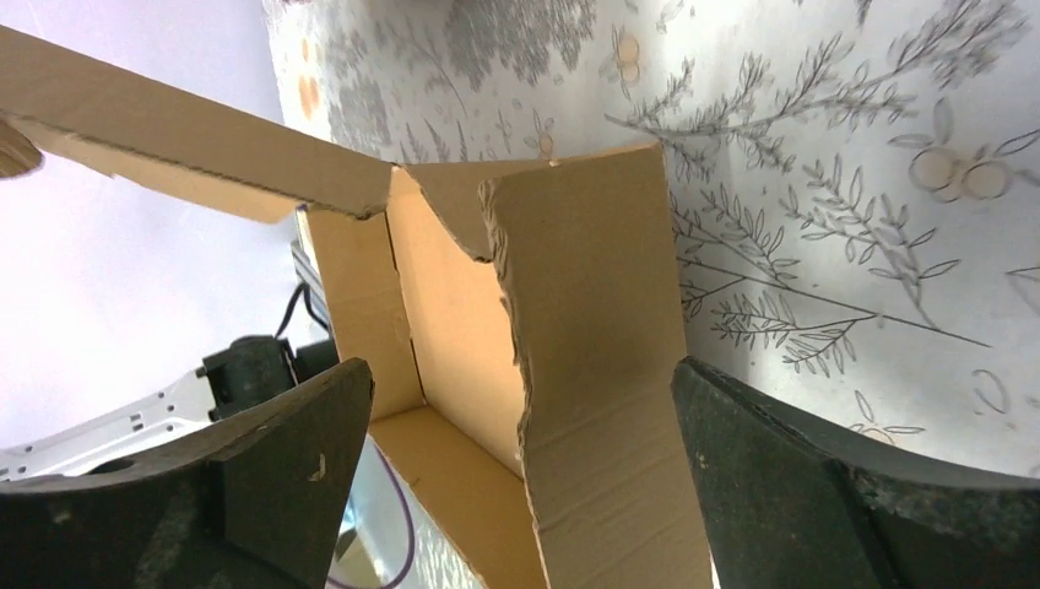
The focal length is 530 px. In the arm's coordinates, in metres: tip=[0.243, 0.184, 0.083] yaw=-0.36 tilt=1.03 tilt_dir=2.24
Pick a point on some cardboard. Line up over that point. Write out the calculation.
Cardboard: pixel (551, 295)
Spot straight below the gripper: (702, 300)
Error right in the image ≈ 0.010 m, ignoring height (the point only appears left of the landing spot because of the viewpoint)
Error up in the image ≈ 0.024 m
Image right, in the arm's axes = (cos(yaw), sin(yaw)) = (cos(-0.36), sin(-0.36)) = (0.936, -0.352)
Image up, in the arm's axes = (-sin(yaw), cos(yaw)) = (0.352, 0.936)
Move = error right × image right + error up × image up = 0.010 × (0.936, -0.352) + 0.024 × (0.352, 0.936) = (0.018, 0.019) m
New position = tip + move = (0.243, 0.184) + (0.018, 0.019) = (0.261, 0.203) m
Length of the move = √(0.018² + 0.019²) = 0.026 m
Lined up before moving (within 0.02 m)? 0.026 ≥ 0.02, so no
